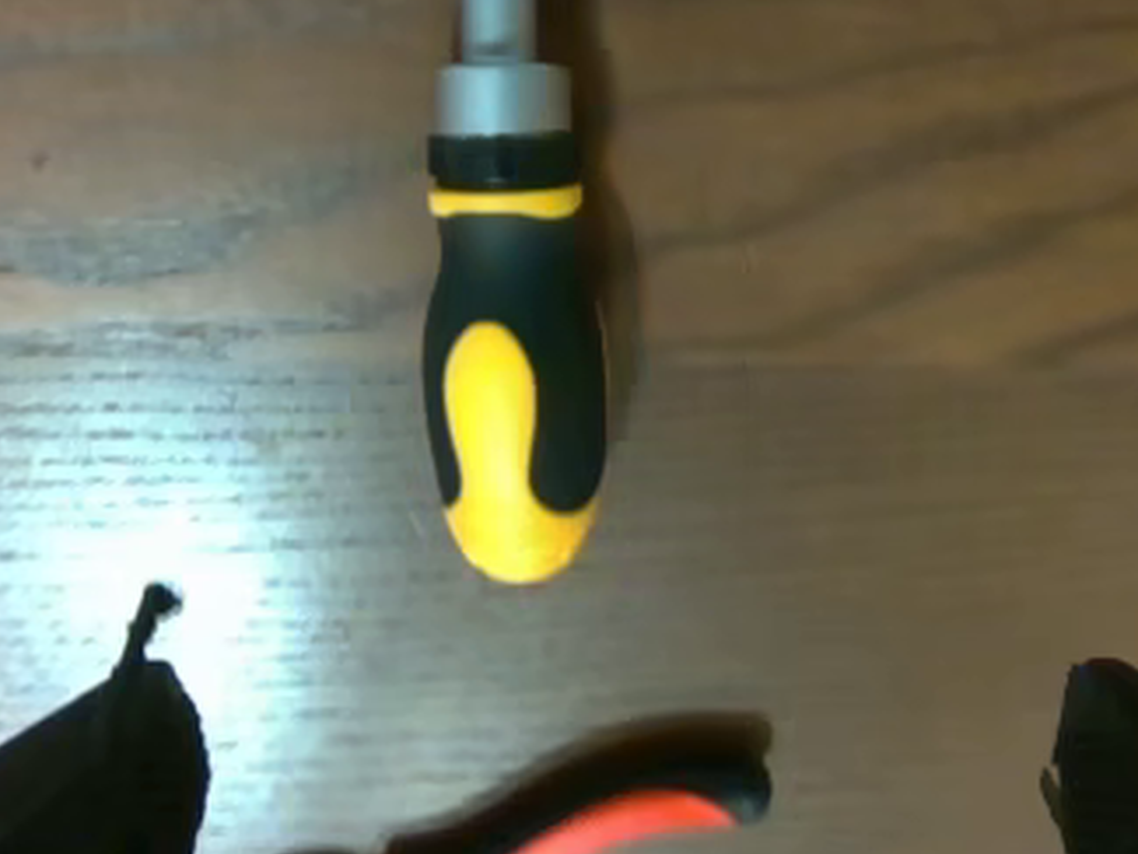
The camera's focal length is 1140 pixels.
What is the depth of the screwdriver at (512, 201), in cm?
17.8
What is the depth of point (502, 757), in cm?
23.2
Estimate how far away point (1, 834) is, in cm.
6.8
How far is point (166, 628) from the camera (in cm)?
21.6
